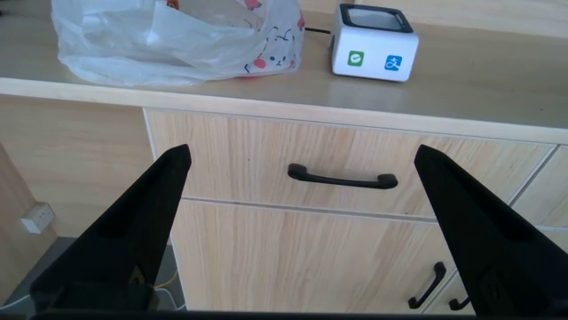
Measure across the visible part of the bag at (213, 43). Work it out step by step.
Actual size ≈ 25.9 cm
Opposite edges: (59, 43), (302, 43)
Size in the image = 302 - 59 = 243 px
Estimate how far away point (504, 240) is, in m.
0.08
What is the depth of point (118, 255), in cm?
7.3
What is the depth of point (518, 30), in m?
0.56
